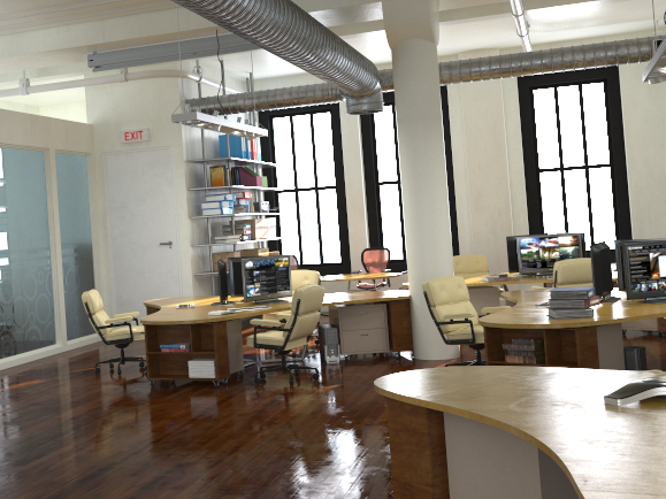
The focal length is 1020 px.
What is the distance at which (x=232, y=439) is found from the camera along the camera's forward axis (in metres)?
8.12

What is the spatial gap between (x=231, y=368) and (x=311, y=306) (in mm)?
1209

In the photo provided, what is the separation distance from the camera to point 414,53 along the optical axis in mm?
12146

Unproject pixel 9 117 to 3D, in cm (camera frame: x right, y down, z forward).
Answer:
(-441, -181, 1347)

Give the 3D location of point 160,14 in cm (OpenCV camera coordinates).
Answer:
(-212, -293, 1246)

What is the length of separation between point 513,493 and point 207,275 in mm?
11638

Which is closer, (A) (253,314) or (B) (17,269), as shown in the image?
(A) (253,314)

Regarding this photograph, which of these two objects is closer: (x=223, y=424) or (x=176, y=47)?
(x=223, y=424)

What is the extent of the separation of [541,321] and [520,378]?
118 inches

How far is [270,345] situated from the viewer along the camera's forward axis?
35.4 ft

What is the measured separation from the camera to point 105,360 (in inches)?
530

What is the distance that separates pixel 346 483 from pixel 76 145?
33.4ft

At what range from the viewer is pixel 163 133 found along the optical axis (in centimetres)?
1590

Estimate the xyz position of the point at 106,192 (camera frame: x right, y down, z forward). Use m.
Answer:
(-3.63, -0.91, 16.17)

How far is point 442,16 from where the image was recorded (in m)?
14.4

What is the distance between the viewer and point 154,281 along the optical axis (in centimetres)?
1606

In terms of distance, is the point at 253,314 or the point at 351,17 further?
the point at 351,17

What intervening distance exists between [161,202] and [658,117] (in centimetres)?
828

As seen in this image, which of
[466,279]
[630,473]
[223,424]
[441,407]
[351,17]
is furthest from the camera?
[466,279]

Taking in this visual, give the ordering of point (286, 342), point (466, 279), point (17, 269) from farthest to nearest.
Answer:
1. point (466, 279)
2. point (17, 269)
3. point (286, 342)

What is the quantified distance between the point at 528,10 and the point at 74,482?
9833 millimetres

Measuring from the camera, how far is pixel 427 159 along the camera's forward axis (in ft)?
40.0

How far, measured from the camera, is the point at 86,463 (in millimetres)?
7390
